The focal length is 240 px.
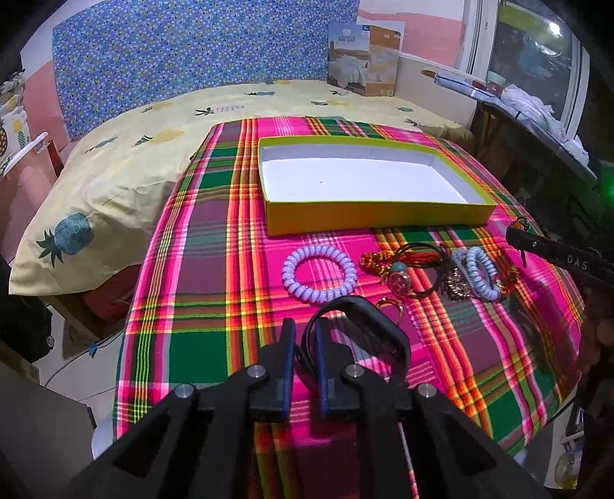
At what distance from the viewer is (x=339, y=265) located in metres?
0.180

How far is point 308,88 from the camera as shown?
1121mm

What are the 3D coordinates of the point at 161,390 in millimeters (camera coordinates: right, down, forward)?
(-83, 74, 105)

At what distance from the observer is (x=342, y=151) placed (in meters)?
0.294

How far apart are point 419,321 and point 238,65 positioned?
1546 millimetres

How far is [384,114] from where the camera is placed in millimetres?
842

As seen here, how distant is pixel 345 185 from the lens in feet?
0.832

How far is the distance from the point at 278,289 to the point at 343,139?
9.15 inches

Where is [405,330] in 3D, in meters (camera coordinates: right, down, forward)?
(0.070, 0.046, 0.147)

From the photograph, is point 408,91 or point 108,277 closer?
point 108,277

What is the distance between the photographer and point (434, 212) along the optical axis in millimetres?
206

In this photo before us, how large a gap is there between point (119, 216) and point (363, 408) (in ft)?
1.739

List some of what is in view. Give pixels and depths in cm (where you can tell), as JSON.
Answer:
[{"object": "gold ring", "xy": [389, 305]}, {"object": "lilac coil hair tie", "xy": [319, 274]}, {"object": "black bangle", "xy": [368, 319]}, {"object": "yellow pineapple sheet", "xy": [126, 161], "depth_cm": 43.4}, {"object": "light blue coil tie", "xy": [479, 278]}, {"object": "cardboard package", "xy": [364, 57]}]

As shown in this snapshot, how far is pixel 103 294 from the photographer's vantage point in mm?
501

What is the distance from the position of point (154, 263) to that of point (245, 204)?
102 mm

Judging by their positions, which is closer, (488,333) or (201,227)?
(488,333)

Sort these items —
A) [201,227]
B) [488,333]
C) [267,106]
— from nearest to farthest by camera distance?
[488,333] → [201,227] → [267,106]

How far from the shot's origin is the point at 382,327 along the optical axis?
124 millimetres
